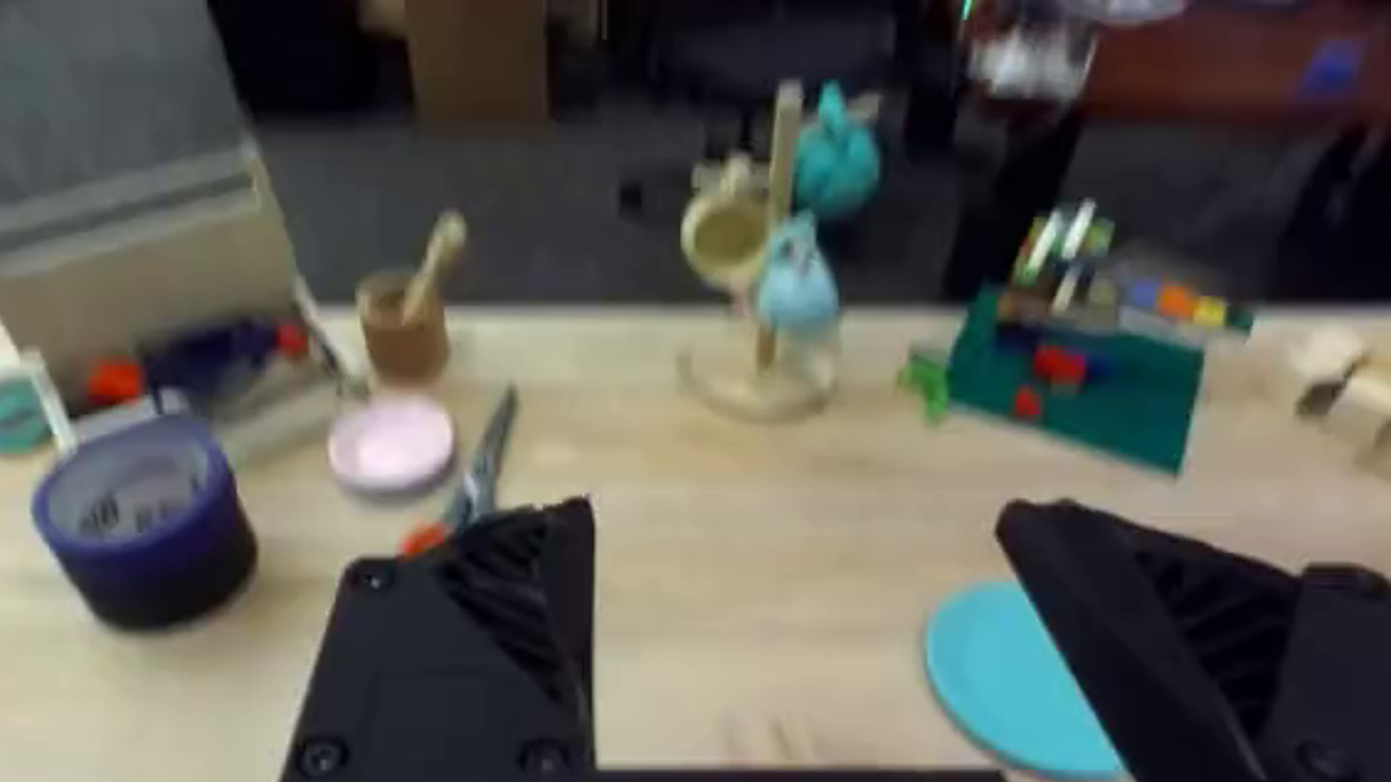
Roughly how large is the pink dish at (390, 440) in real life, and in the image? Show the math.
Real size ≈ 7.9 cm
Opposite edges: (329, 445), (452, 445)
Apparent size = 452 - 329 = 123 px
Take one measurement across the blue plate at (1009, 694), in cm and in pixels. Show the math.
Real size ≈ 10.3 cm
Opposite edges: (955, 599), (1058, 778)
Apparent size = √((1058 - 955)² + (778 - 599)²) = 207 px
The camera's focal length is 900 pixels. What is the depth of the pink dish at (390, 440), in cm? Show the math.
Depth = focal length · real size / apparent size = 900 · 7.9 / 123 = 57.8 cm
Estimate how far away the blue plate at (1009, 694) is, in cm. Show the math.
Depth = focal length · real size / apparent size = 900 · 10.3 / 207 = 44.8 cm
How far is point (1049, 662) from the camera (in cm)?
46.4
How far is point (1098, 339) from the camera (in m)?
0.669
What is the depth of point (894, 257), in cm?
239.7
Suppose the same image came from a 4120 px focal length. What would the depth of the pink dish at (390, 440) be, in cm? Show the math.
Depth = focal length · real size / apparent size = 4120 · 7.9 / 123 = 264.6 cm
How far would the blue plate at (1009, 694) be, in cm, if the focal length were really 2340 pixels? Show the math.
Depth = focal length · real size / apparent size = 2340 · 10.3 / 207 = 116.4 cm
